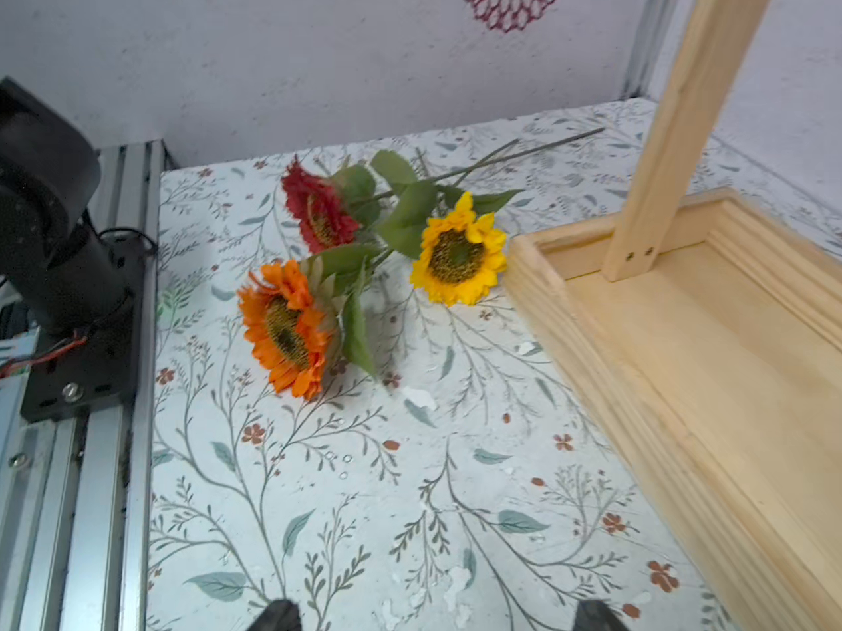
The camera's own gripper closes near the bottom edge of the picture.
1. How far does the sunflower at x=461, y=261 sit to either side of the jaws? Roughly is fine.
About 2 cm to the right, I think.
